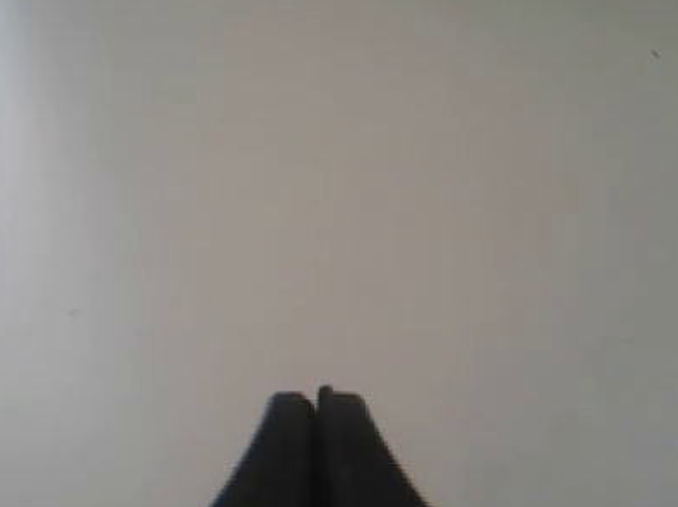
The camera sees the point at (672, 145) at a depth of 0.35 m.
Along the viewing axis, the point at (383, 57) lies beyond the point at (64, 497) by 0.15 m.
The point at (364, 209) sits 0.32 m from the camera.
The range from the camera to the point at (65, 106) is 0.36 m.
